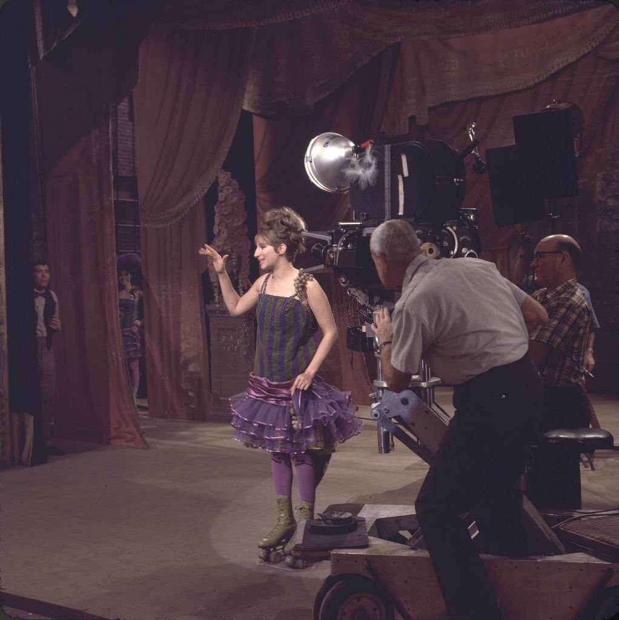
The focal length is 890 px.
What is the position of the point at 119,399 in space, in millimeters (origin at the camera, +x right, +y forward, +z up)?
(-1419, 6648, -670)

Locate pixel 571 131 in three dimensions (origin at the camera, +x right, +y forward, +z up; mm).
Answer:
(1176, 4008, 804)

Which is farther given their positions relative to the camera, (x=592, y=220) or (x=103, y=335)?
(x=592, y=220)

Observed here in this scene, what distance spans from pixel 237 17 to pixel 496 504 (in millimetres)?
5032

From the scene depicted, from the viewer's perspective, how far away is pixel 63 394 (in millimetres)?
6902

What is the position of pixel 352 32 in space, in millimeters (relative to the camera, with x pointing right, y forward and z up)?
(358, 7480, 2327)

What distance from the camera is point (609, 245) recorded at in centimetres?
921

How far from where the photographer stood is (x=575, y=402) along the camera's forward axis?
389 cm

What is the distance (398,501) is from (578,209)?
554 cm

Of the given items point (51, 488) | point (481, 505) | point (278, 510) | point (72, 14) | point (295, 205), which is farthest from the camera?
point (295, 205)

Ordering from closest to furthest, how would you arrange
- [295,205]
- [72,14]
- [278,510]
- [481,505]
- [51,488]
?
[481,505]
[278,510]
[51,488]
[72,14]
[295,205]

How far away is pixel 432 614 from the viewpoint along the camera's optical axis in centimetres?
297

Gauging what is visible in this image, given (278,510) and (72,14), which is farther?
(72,14)

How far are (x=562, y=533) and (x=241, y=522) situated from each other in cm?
178

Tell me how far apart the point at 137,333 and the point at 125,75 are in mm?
2563

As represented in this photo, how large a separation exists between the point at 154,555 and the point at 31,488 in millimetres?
1660

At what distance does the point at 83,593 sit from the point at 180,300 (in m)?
4.53

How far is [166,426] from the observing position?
7590 millimetres

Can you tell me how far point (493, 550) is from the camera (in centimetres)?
300

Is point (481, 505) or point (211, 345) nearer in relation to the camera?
point (481, 505)

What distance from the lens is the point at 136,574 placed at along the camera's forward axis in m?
3.73

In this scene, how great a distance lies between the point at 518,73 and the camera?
312 inches

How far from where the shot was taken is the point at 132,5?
6547 millimetres
